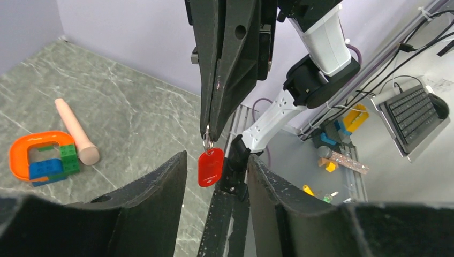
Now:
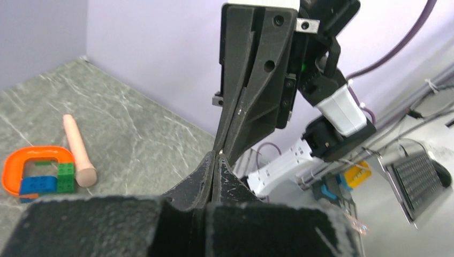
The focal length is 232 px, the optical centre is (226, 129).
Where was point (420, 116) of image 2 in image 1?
[412, 49]
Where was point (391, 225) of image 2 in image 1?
[392, 163]
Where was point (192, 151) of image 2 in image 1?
[188, 117]
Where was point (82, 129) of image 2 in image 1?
[76, 111]
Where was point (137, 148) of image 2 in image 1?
[134, 122]
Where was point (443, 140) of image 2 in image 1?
[441, 72]
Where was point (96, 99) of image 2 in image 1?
[83, 79]
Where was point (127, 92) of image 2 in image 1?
[114, 68]
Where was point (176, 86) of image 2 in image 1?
[162, 54]
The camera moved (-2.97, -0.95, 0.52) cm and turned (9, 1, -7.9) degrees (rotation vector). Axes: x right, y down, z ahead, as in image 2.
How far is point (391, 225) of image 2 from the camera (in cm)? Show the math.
Match in image 1: (392, 163)
Lens distortion: small
Without the rotation = (392, 163) rotated by (-9, -1, 7.9) degrees = (384, 224)
Disparity in x = 384 - 391 = -7 px, too small to triangulate
Estimated depth ≈ 123.8 cm
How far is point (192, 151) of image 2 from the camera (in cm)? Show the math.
Match in image 1: (188, 117)
Lens distortion: small
Without the rotation = (188, 117) rotated by (-9, -1, 7.9) degrees = (183, 148)
Disparity in x = 183 - 192 = -9 px, too small to triangulate
Estimated depth ≈ 81.6 cm
